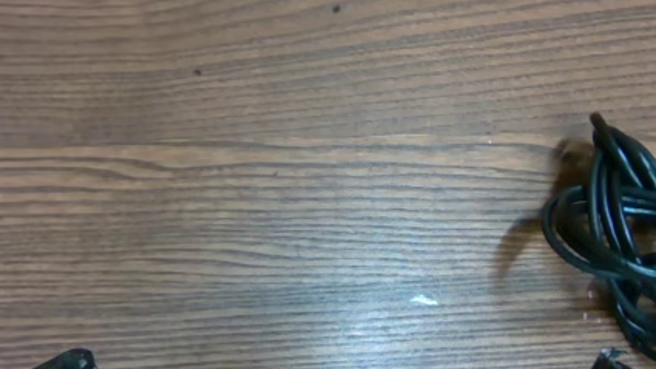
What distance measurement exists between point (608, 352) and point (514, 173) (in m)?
0.09

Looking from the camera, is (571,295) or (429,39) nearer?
(571,295)

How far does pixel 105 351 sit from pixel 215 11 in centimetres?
17.6

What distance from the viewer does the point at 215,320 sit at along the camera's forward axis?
0.21m

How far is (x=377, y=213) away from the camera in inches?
9.21

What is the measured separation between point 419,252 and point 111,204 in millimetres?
140

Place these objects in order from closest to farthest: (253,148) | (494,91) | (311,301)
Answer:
(311,301)
(253,148)
(494,91)

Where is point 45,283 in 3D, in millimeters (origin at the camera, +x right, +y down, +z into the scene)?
(-118, 41, 212)

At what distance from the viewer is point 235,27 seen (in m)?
0.27

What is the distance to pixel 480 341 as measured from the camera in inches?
8.46

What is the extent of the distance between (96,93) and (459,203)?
18.3 centimetres

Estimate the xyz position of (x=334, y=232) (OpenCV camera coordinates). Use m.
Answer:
(0.003, 0.022, 0.229)

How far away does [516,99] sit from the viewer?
0.26 metres

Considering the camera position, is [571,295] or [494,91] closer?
[571,295]

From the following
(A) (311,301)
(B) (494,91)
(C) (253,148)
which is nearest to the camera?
(A) (311,301)

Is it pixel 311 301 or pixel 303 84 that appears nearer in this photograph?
pixel 311 301

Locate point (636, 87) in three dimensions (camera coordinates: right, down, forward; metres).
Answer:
(0.173, -0.055, 0.274)

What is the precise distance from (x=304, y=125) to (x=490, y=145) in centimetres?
9.4

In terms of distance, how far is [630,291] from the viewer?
0.21m

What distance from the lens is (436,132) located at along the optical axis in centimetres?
25.3

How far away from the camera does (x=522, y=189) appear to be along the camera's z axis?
0.24m

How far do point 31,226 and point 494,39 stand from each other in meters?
0.25

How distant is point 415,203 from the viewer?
0.24 meters
